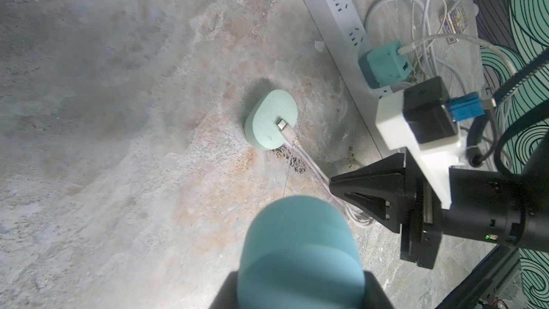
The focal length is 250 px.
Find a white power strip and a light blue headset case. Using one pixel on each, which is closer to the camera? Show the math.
White power strip: at (334, 9), depth: about 29.0 cm
Light blue headset case: at (300, 259), depth: about 7.2 cm
Comparison: 7.2 < 29.0
Answer: light blue headset case
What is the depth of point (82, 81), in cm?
17.9
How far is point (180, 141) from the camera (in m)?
0.213
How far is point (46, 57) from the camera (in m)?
0.169
